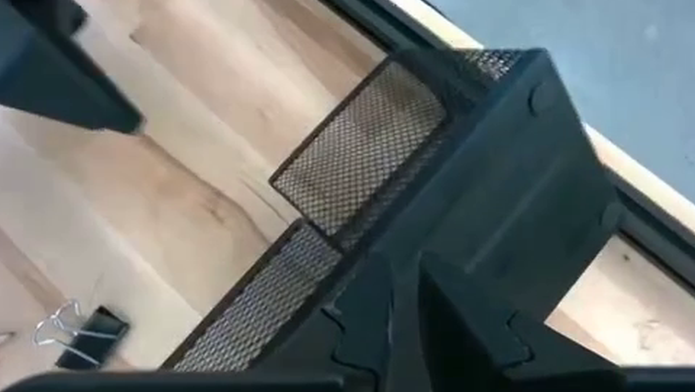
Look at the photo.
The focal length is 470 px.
Checking the surface at (633, 108) against the surface at (186, 54), the one with less depth is the surface at (186, 54).
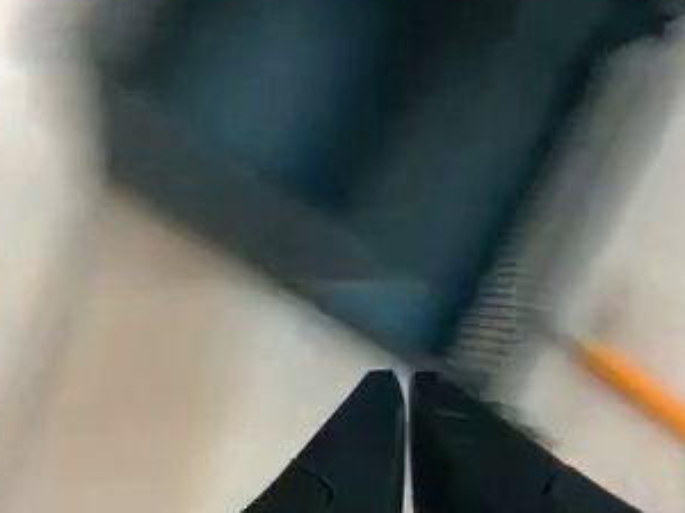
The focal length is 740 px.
Checking the surface at (355, 418) against the surface at (220, 395), the one with less depth is the surface at (355, 418).
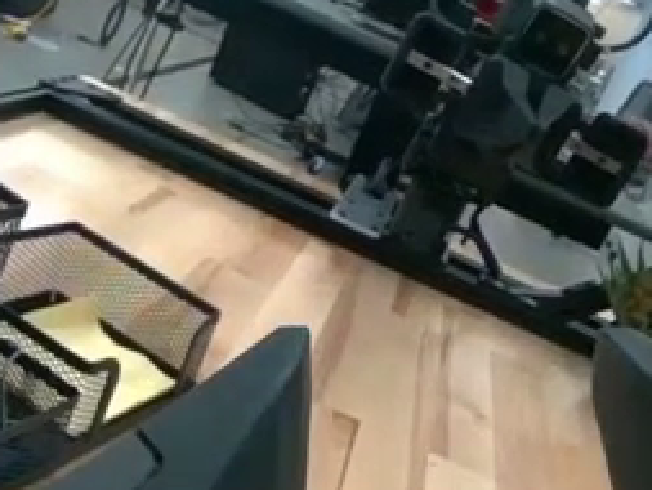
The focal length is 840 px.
Checking the surface at (168, 431) against the surface at (563, 352), the one with less depth is the surface at (168, 431).
